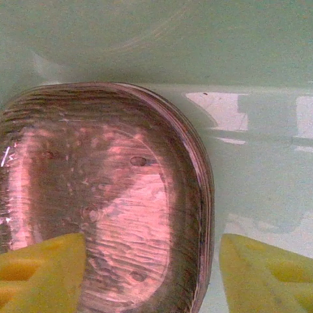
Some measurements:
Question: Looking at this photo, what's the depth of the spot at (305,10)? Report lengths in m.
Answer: It's roughly 0.12m from the lens.

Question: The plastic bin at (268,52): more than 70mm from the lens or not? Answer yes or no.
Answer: Yes

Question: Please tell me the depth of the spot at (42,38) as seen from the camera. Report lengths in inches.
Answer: The depth is 7in.

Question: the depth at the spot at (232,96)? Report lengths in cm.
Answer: It's about 14cm away.

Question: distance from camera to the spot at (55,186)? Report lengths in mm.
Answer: Somewhere near 147mm.

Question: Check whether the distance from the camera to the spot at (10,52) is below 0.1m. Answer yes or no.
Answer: No

